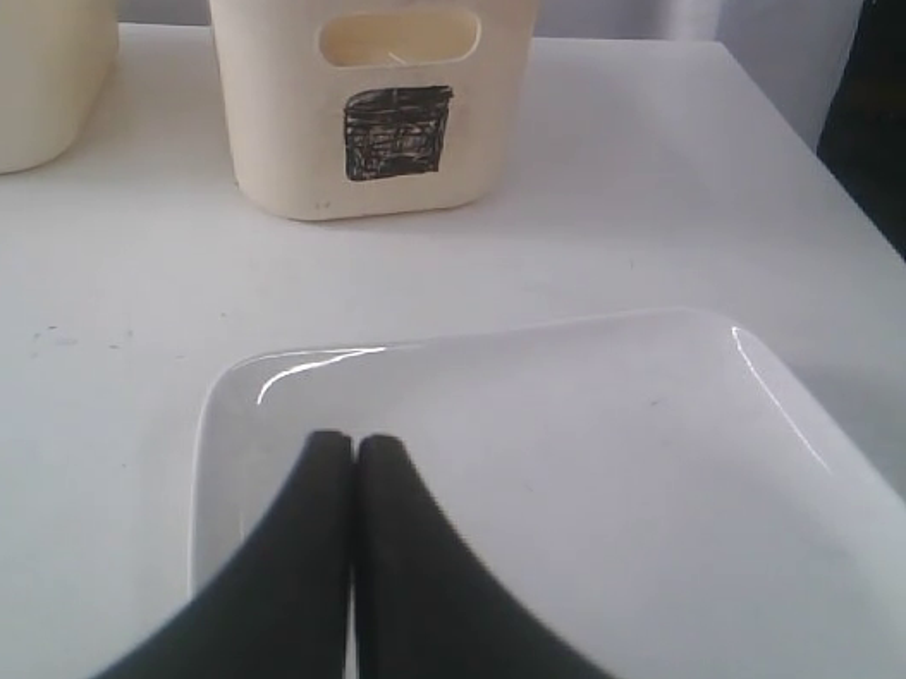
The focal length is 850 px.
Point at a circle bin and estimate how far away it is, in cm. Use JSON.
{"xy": [373, 42], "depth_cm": 58.0}
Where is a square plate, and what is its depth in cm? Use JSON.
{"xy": [640, 470], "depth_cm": 33.4}
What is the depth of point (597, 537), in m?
0.309
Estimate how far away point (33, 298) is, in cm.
42.8
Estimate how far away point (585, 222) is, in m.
0.483
